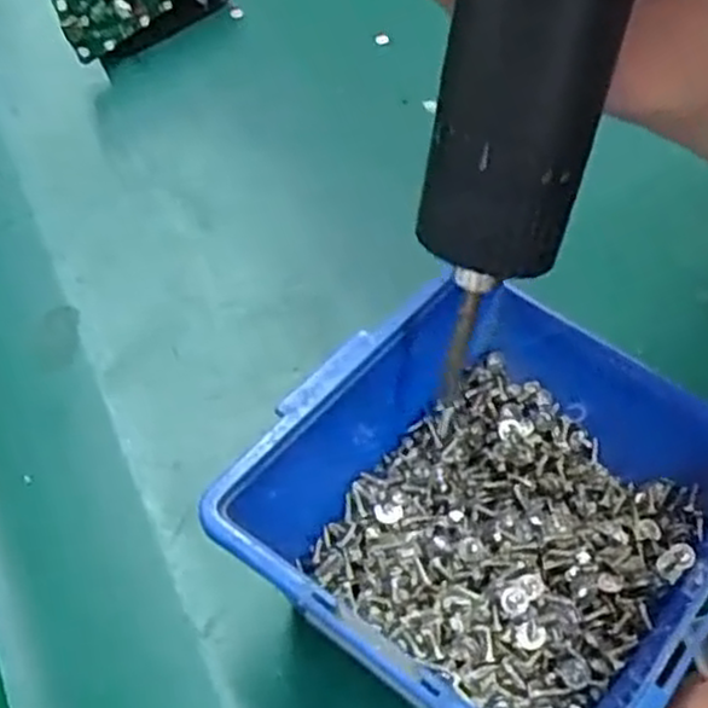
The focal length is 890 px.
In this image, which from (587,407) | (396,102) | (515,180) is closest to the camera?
(515,180)

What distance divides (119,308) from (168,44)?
16.0cm

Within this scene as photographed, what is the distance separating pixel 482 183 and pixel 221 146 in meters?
0.232

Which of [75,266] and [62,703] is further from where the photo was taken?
[75,266]

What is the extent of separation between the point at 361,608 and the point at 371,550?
0.017 meters

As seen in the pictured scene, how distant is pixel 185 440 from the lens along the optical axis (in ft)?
0.980

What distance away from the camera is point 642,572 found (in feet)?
0.773

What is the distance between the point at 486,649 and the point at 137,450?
0.131m

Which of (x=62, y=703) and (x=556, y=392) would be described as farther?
(x=556, y=392)

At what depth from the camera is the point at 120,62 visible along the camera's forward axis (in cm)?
41.6

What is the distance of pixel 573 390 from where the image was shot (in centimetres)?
27.2

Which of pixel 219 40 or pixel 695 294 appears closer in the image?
pixel 695 294

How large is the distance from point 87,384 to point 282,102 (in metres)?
0.170

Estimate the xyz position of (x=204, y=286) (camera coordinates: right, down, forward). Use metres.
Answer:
(-0.055, -0.025, 0.338)

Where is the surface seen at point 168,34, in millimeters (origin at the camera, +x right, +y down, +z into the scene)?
(-86, -149, 427)

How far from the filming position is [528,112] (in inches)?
6.81

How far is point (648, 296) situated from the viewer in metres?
0.324

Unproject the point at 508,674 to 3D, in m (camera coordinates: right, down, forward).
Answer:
(0.040, 0.082, 0.225)

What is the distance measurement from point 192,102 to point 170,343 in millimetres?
138

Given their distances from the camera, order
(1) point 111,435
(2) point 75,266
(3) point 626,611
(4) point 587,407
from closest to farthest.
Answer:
(3) point 626,611 → (4) point 587,407 → (1) point 111,435 → (2) point 75,266

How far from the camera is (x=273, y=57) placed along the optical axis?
0.432m

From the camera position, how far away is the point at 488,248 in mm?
190

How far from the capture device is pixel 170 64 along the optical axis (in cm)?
42.2
